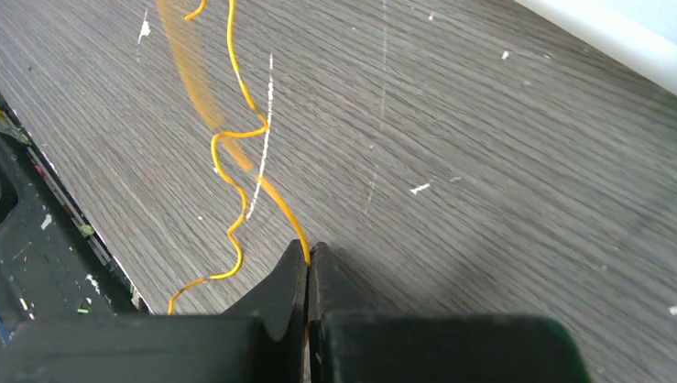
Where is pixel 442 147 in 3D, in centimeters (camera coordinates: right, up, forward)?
(3.8, 1.6, 14.8)

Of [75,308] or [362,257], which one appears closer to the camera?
[362,257]

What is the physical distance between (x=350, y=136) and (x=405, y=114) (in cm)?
2.3

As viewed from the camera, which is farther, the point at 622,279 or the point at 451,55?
the point at 451,55

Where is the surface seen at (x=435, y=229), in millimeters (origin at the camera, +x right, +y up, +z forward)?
(34, -13, 140)

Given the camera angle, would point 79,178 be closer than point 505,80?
No

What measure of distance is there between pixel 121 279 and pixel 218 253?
0.06 metres

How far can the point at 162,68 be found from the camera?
0.22 metres

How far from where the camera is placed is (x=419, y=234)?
5.59 inches

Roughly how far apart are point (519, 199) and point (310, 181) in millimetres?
77

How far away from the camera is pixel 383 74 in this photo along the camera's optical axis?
165mm

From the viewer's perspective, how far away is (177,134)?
19.8 cm

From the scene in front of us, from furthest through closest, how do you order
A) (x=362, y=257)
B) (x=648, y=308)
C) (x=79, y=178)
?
1. (x=79, y=178)
2. (x=362, y=257)
3. (x=648, y=308)

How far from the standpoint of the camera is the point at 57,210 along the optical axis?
21.6 cm

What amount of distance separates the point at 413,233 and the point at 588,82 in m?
0.08

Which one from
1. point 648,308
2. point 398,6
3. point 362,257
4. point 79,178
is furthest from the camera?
point 79,178

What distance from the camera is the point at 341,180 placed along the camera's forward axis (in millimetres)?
158

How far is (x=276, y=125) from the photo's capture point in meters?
0.18

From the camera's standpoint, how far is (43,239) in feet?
0.69

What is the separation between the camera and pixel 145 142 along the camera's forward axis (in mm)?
204

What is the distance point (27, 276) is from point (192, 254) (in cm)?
11.4

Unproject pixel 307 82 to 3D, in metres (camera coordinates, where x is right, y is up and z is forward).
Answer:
(-0.014, 0.048, 0.177)

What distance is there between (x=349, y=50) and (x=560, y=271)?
118 mm
